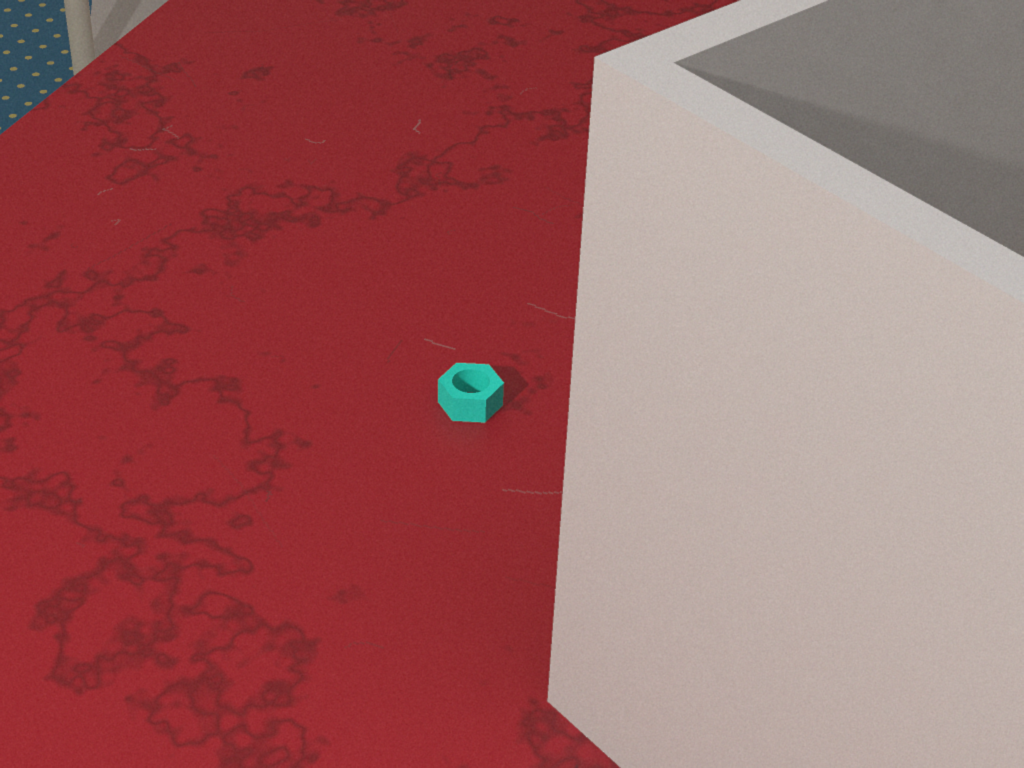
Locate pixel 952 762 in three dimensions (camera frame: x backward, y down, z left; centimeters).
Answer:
(-31.1, 6.7, -7.8)

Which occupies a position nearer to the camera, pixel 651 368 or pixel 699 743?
pixel 651 368

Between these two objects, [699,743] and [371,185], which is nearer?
[699,743]

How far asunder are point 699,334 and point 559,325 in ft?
0.71

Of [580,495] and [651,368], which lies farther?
[580,495]

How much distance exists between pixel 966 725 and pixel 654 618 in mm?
81

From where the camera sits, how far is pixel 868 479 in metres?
0.30

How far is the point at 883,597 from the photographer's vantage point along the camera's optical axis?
0.31 metres

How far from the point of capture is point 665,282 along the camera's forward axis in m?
0.32

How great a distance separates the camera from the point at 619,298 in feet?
1.10

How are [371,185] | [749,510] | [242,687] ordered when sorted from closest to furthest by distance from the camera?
[749,510] < [242,687] < [371,185]

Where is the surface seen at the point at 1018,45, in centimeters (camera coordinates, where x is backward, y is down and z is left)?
(-38.9, -7.4, -11.1)

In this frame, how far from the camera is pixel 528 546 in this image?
1.505ft

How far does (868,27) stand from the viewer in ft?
1.14

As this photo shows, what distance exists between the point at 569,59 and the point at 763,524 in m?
0.37

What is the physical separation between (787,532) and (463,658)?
0.13m

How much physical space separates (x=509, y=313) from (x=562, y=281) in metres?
0.02

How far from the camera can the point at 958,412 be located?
0.908 ft

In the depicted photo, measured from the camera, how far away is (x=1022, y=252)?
442 millimetres

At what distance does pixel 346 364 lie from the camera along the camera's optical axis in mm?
516

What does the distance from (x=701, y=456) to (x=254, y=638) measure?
0.15m

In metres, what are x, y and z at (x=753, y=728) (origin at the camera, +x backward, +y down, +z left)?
(-0.355, 0.069, -0.049)

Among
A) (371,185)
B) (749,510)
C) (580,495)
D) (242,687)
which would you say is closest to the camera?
(749,510)
